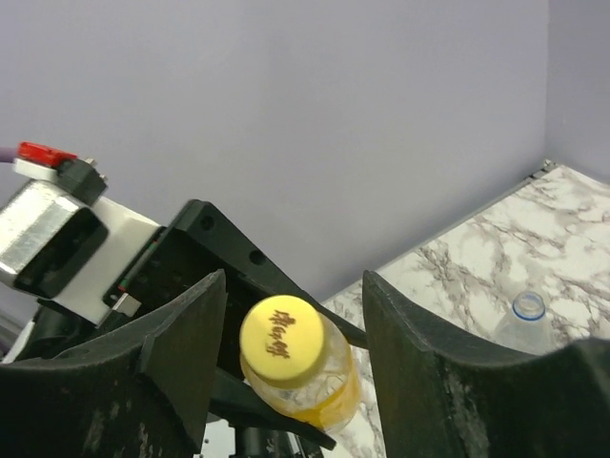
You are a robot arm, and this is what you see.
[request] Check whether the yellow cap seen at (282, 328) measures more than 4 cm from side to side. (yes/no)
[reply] No.
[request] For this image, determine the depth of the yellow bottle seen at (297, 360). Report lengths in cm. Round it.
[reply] Approximately 12 cm.
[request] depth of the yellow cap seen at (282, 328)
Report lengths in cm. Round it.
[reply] Approximately 13 cm.
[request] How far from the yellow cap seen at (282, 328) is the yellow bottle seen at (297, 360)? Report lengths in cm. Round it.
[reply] Approximately 1 cm.
